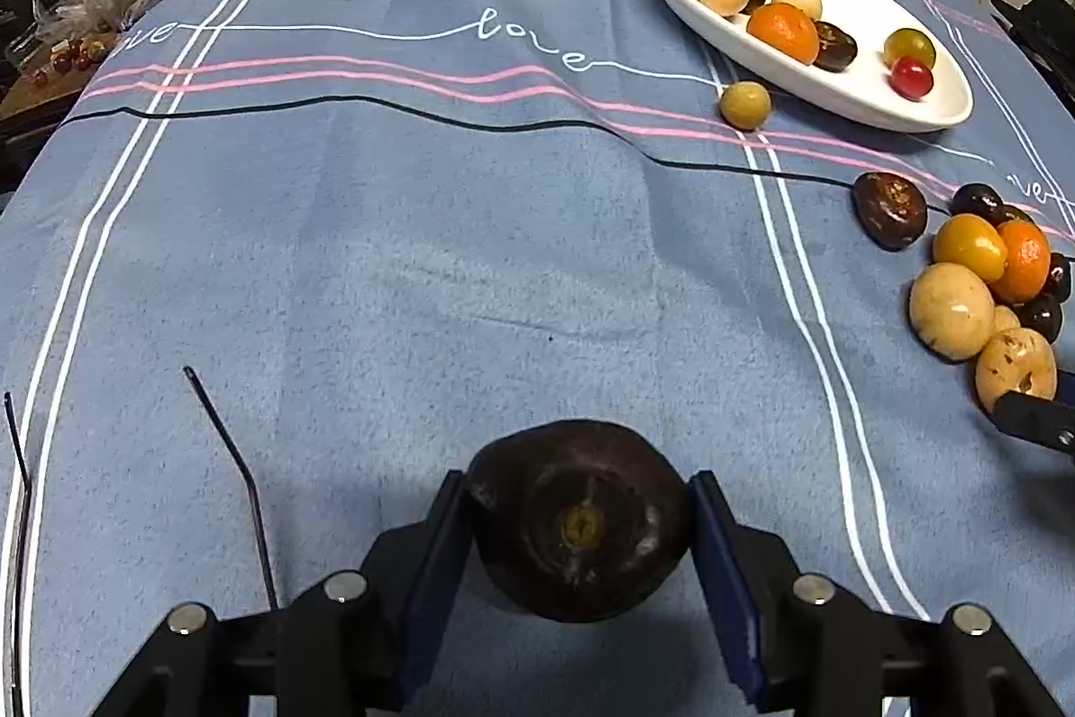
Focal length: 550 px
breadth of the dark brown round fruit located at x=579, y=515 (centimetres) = 4.4
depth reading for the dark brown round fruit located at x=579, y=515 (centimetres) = 10.5
